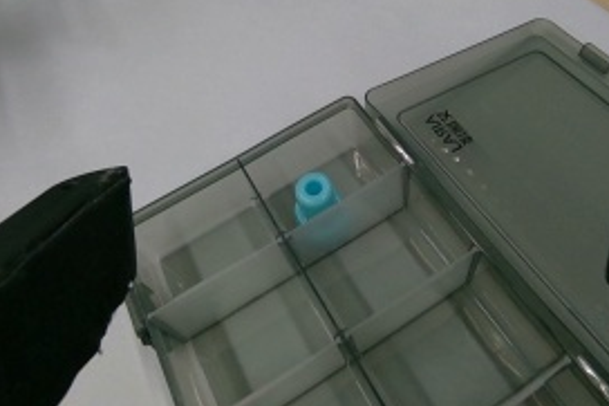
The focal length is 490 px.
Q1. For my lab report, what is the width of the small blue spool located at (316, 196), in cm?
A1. I'd say 1.8 centimeters.

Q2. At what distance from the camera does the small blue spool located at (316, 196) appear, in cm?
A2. About 22.1 centimeters from the camera.

